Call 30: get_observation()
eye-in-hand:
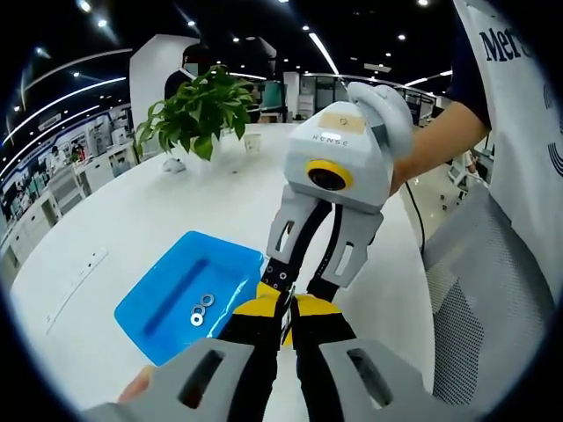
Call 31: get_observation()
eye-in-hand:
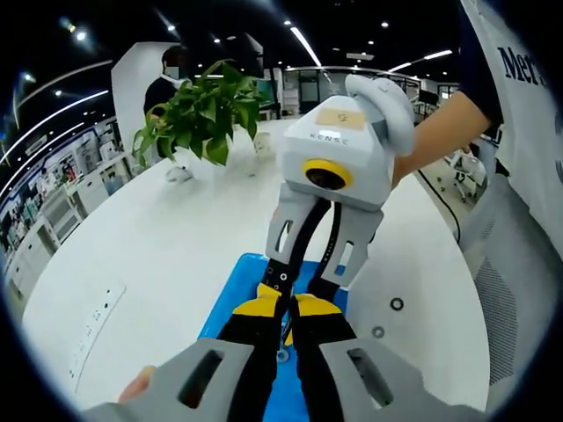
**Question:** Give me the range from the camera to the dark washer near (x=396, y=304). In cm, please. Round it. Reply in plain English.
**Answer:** Maybe 18 cm.

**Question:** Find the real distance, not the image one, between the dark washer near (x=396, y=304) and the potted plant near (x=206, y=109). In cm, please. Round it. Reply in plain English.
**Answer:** roughly 48 cm

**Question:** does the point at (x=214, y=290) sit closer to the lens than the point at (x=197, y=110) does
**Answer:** Yes.

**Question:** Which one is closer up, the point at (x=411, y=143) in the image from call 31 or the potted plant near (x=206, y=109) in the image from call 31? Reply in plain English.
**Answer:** It looks like the point at (x=411, y=143) in the image from call 31 is nearer.

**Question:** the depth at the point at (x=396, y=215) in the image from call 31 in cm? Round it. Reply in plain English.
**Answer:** It's roughly 33 cm from the lens.

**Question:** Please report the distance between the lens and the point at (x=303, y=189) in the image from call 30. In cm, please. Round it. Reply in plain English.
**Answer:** It's about 14 cm away.

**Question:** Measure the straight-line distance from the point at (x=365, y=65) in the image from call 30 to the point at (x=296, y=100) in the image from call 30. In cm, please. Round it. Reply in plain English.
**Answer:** My estimate is 268 cm.

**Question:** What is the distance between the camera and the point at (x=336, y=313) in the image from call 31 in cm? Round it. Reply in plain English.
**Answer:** That's 8 cm.

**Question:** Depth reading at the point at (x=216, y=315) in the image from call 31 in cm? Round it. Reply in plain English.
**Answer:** 15 cm from the camera.

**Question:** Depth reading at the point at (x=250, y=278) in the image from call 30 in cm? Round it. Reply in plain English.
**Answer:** The point at (x=250, y=278) in the image from call 30 sits about 19 cm away.

